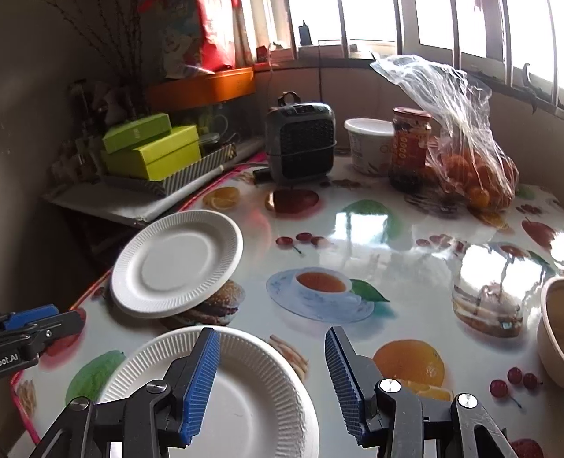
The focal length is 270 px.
Depth estimate for the small grey heater at pixel (302,141), please. Answer in inches. Round it.
about 16 inches

From the camera, how far is the white tub at pixel (370,145)? Answer in inches. Round it.
about 17 inches

When you look at this picture and think about how far things are from the camera, which would you say is nearer, the fruit-print tablecloth at pixel (359,238) or the jar at pixel (410,147)?
the fruit-print tablecloth

I want to know how far point (118,151) is from the camera. Answer in inches. Round it.
about 19 inches

What's the distance between the white tub at pixel (370,145) and the jar at pixel (410,147)? Answer in inches. Round it.
about 3 inches

